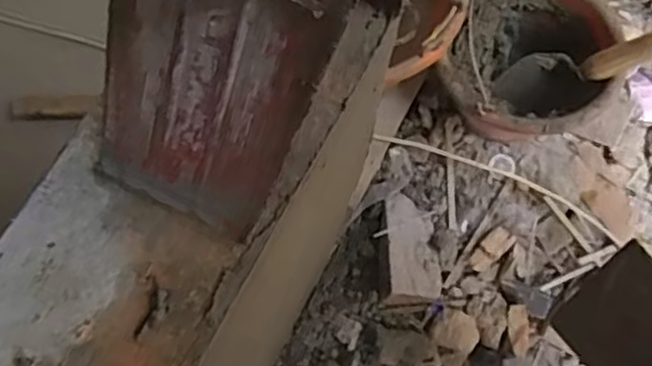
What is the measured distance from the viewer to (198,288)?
1.120 ft

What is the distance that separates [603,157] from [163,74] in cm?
86.2

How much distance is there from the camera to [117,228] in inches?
13.55

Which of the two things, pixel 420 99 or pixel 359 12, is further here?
pixel 420 99

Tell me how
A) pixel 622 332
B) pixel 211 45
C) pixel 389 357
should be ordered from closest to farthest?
1. pixel 211 45
2. pixel 622 332
3. pixel 389 357

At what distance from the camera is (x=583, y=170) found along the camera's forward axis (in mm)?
1000

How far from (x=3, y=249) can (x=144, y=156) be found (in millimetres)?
84

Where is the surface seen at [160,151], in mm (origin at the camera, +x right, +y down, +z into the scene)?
(-80, -15, 324)

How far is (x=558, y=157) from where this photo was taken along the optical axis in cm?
101.0

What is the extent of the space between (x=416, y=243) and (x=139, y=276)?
663mm

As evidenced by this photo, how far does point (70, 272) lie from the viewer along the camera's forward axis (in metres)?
0.34

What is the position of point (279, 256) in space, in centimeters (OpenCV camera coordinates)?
(-6.4, 10.0, 91.6)

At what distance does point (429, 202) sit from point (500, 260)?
13.1 cm

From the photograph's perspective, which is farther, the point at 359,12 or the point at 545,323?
the point at 545,323

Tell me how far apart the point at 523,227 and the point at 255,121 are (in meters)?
0.77

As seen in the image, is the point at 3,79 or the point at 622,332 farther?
the point at 3,79

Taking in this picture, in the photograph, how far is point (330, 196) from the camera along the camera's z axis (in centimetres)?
90.1

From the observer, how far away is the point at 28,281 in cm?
33.2

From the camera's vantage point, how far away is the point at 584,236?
3.157ft

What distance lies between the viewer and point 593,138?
1012mm

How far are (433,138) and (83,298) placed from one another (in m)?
0.75

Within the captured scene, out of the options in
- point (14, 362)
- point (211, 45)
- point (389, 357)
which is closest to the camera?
point (211, 45)

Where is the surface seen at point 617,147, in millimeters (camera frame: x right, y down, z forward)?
(439, -53, 1007)
